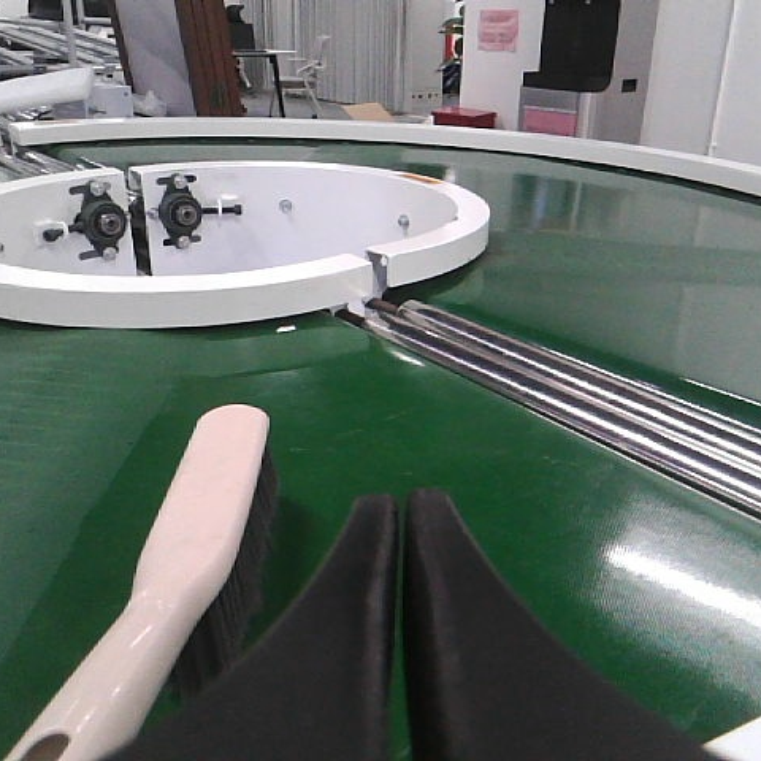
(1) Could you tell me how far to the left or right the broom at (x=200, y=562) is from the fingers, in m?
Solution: left by 0.070m
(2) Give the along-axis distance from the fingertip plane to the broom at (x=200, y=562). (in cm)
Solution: 13.9cm
